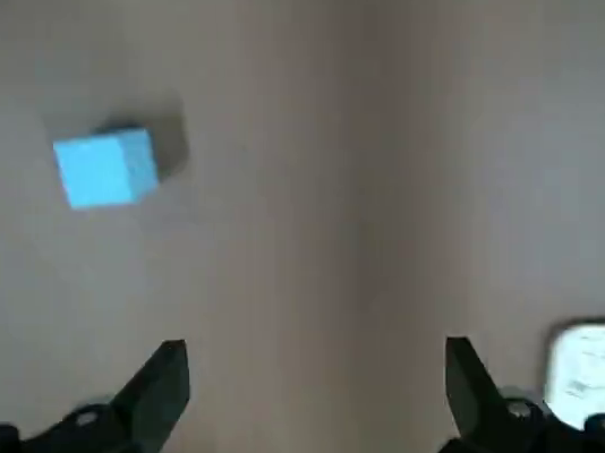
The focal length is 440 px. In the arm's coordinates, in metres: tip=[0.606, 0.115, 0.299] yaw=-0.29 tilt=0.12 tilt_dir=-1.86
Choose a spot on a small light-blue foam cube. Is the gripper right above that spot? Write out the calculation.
Small light-blue foam cube: pixel (108, 169)
Spot straight below the gripper: (337, 174)
Offset right in the picture: about -0.190 m
Offset up in the picture: about 0.021 m
Picture right, in the arm's axes = (cos(yaw), sin(yaw)) = (cos(-0.29), sin(-0.29)) = (0.958, -0.286)
Picture up, in the arm's axes = (-sin(yaw), cos(yaw)) = (0.286, 0.958)
Move = offset right * picture right + offset up * picture up = -0.190 * (0.958, -0.286) + 0.021 * (0.286, 0.958) = (-0.176, 0.074) m
New position = tip + move = (0.606, 0.115) + (-0.176, 0.074) = (0.430, 0.189) m
Distance to move = sqrt((-0.176)^2 + 0.074^2) = 0.191 m
Lined up (within 0.02 m)? 0.191 >= 0.02, so no
